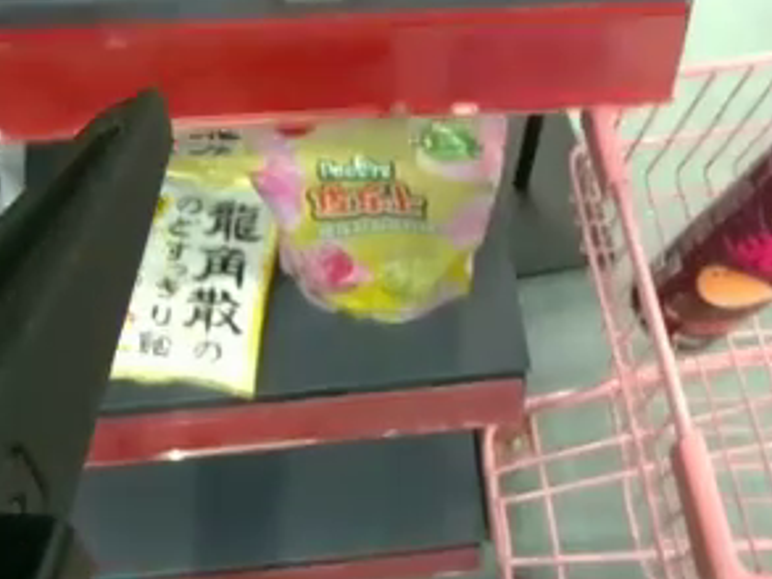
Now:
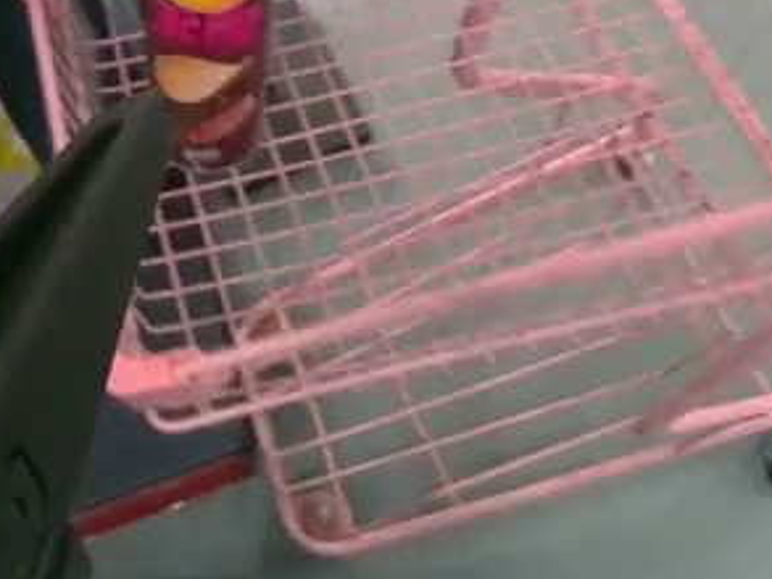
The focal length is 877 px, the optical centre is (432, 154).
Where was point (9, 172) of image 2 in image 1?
[453, 286]
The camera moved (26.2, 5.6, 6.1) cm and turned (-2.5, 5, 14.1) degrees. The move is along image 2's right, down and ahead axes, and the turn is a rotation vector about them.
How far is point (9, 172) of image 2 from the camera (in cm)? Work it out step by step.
Match in image 1: (453, 286)
Lens distortion: small
Corrected for the turn = (453, 286) rotated by (2.5, -5, -14.1) degrees = (404, 248)
Parallax in x = 404 - 9 = 395 px
Pixels from centre = 404 - 432 = -28 px
Depth = (focal length × move right - pixels from centre × move ahead) / parallax = (877 × 26.2 - (-28) × 6.1) / 395 = (22977.4 - (-170.8)) / 395 = 23148.2 / 395 = 58.6 cm
